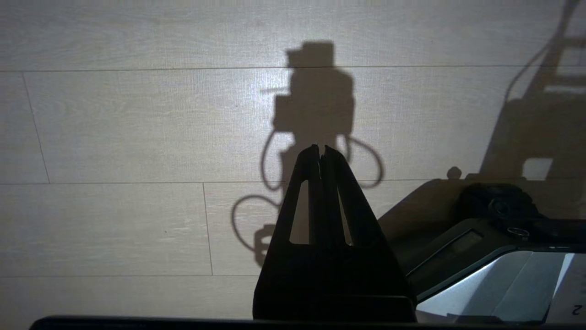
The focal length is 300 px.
[request] Please report the distance between the lens and the spot at (207, 132).
[reply] 51.9 centimetres
[request] Give me the range from the camera to the spot at (252, 77).
[reply] 49.5 centimetres
[request] the spot at (339, 39) further than 38 centimetres from cam
(Y/N)
[reply] Y
